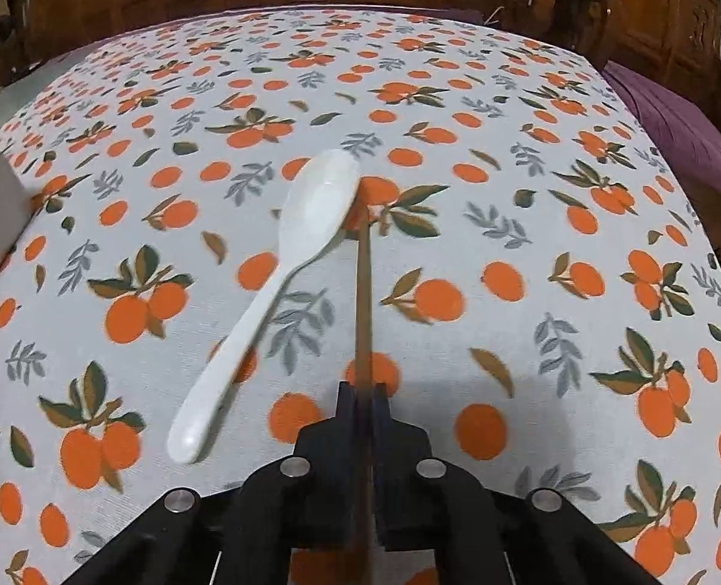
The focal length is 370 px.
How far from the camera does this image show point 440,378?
13.4 centimetres

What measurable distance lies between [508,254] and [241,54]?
35.0cm

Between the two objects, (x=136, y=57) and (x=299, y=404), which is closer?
(x=299, y=404)

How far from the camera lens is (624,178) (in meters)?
0.22

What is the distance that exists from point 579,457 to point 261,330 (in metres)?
0.14

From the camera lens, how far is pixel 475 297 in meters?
0.15

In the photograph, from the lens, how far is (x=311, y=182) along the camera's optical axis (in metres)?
0.17

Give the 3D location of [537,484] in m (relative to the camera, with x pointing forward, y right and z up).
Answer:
(0.110, 0.064, -0.069)

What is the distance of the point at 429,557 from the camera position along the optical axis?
0.10 meters

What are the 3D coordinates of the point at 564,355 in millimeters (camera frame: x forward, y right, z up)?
(139, 87, -26)

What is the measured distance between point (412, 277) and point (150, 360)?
118 millimetres

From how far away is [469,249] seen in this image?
170 mm

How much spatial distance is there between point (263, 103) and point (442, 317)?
0.21m

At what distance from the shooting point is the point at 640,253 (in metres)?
0.17

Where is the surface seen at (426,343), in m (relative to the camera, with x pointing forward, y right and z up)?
(0.142, 0.026, -0.020)

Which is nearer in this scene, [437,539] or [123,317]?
[437,539]

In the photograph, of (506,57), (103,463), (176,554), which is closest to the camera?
(176,554)

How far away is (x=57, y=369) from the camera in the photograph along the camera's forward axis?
129 mm

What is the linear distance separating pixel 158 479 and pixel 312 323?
87 millimetres

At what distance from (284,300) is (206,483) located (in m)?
0.08

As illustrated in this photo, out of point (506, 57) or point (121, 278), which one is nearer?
point (121, 278)

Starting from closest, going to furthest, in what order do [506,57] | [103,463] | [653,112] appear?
[103,463]
[506,57]
[653,112]

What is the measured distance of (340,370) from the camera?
0.446 feet
